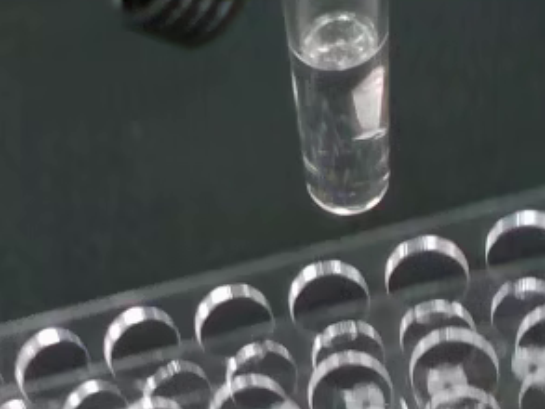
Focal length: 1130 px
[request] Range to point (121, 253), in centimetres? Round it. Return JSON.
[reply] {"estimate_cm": 38}
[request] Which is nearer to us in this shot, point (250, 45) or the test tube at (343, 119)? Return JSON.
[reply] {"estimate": "test tube at (343, 119)"}
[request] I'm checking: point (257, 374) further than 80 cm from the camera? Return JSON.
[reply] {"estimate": false}
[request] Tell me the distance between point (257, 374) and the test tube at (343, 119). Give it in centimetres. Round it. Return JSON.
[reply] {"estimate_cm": 8}
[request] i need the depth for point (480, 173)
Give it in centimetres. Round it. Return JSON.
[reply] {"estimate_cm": 37}
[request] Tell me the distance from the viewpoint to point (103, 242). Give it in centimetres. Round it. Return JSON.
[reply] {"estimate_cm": 39}
